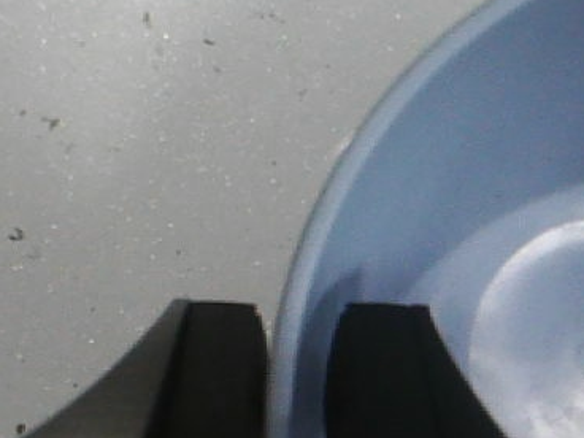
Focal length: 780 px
Input: Distance of the point at (97,340) from camera < 21cm? (yes/no)
Output: yes
Input: Say which is more distant from the camera: the point at (240,164) or the point at (392,234). Tell me briefly.
Output: The point at (240,164) is more distant.
Input: I want the depth gap: how far behind the point at (373,203) is the point at (549,157)? Report lengths in centimetres. Tell me briefly.
Output: It's 2.3cm farther away.
Input: Give me the range from the camera to the point at (142,165). Report lengths in centimetres. Tell me briefly.
Output: Approximately 15.5cm.
Input: depth of the point at (391,291)
Report lengths in centimetres. Tell me briefly.
Output: Roughly 14.1cm from the viewpoint.
Input: Can you measure the point at (97,340) to the point at (240,164)? Report lengths in centimetres. Tell me briefly.
Output: Estimated: 4.4cm.
